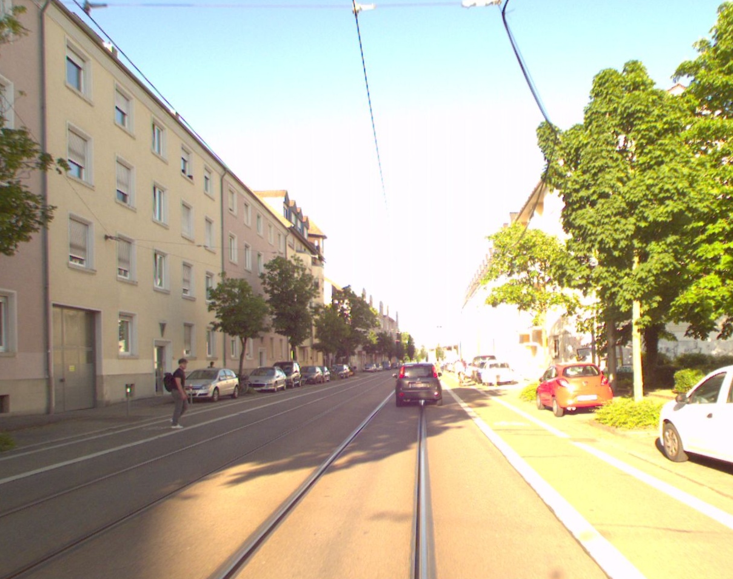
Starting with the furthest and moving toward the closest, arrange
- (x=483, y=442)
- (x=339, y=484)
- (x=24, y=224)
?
1. (x=24, y=224)
2. (x=483, y=442)
3. (x=339, y=484)

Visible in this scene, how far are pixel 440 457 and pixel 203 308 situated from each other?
27.7 metres

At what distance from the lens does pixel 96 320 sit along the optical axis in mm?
23638

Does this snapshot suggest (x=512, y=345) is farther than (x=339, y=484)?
Yes

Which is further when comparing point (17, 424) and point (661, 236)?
point (17, 424)

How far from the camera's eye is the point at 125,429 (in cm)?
1468

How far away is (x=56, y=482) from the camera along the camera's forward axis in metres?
7.96

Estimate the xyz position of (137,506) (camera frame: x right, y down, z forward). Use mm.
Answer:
(-2457, 2345, 6402)

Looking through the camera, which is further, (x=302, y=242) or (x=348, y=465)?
(x=302, y=242)

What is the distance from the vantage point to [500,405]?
19.0 m

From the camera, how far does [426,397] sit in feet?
62.7

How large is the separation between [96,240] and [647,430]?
68.5 feet

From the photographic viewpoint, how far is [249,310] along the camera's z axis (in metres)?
30.7

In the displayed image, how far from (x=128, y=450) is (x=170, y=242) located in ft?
69.3

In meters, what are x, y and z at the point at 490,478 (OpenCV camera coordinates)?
(1.58, 2.35, 7.07)

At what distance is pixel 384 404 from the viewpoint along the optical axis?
20191mm

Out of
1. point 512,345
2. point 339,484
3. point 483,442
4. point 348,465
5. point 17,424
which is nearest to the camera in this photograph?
point 339,484

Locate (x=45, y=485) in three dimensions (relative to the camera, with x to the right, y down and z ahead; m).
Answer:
(-4.15, 2.55, 7.83)

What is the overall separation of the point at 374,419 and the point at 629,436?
643cm

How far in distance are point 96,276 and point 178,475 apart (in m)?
17.6

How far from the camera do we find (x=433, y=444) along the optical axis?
10.2 m

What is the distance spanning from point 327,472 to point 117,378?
62.6 feet

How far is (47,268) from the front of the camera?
816 inches
